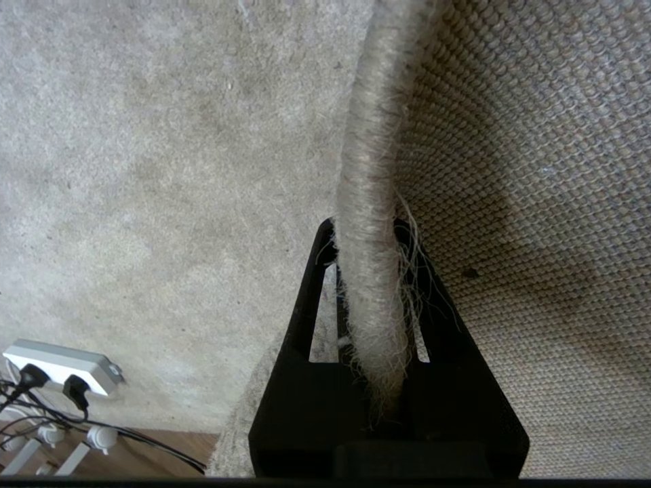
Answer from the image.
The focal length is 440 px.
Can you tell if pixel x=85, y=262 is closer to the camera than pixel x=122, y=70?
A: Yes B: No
B
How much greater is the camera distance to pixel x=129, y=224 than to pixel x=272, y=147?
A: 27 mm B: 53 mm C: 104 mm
C
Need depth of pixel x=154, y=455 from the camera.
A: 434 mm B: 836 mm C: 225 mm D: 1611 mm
B
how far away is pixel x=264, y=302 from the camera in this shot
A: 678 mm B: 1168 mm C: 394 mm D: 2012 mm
C
